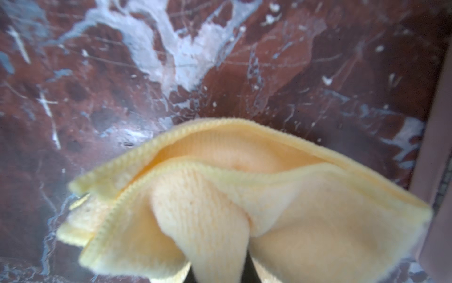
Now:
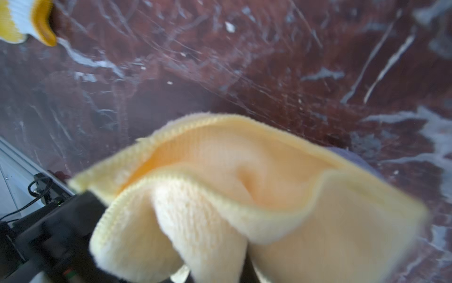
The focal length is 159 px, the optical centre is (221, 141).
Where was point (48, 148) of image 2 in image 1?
out of view
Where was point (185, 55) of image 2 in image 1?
out of view
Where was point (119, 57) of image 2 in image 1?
out of view
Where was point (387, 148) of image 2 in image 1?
[51, 15]
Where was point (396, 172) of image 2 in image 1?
[85, 53]
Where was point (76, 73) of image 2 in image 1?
out of view
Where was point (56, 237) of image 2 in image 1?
out of view
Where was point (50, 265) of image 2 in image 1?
out of view
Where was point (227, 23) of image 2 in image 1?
out of view
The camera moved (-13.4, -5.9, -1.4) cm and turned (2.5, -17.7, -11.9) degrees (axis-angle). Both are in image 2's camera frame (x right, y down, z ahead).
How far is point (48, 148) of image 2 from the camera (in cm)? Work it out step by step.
Same point in image 1: out of view, so can't triangulate
Depth by eye: about 27.8 cm
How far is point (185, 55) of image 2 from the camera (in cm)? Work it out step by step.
Same point in image 1: out of view, so can't triangulate
Depth by eye: about 12.6 cm
